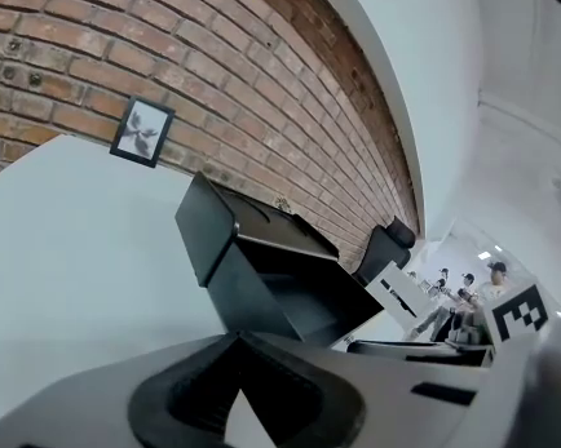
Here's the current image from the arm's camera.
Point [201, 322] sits 5.9 in from the camera.
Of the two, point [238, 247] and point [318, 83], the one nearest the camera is point [238, 247].
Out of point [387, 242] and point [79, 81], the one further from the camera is point [387, 242].
